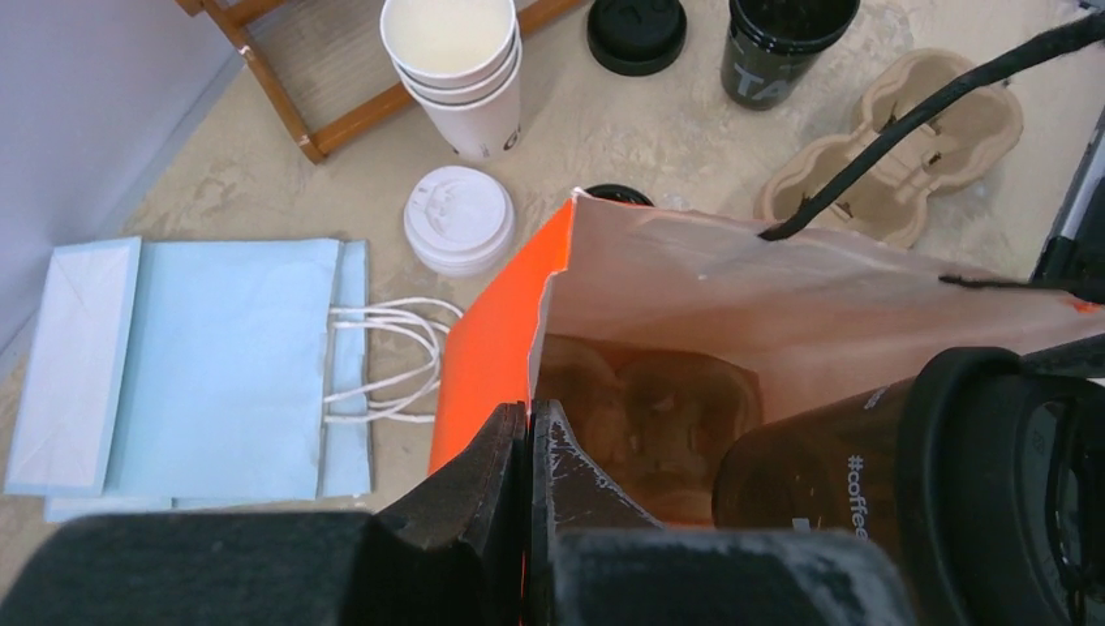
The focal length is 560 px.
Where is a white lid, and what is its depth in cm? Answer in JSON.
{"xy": [458, 215], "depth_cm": 45.1}
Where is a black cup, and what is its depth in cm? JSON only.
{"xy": [785, 31], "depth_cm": 40.4}
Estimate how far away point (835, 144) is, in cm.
41.7
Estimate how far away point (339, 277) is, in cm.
46.4
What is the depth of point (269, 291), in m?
0.456
